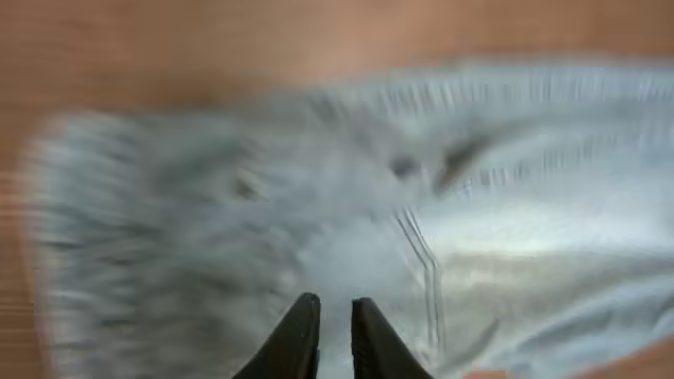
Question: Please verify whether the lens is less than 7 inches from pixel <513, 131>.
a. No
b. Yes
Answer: a

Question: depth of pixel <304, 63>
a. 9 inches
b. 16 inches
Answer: a

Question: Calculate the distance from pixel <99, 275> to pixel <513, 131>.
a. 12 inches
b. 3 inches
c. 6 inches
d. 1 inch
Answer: a

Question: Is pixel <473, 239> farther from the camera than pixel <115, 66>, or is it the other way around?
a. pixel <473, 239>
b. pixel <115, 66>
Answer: a

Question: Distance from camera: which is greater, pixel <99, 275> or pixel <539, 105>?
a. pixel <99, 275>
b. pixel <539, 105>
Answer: b

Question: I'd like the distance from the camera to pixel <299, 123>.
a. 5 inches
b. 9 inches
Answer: b

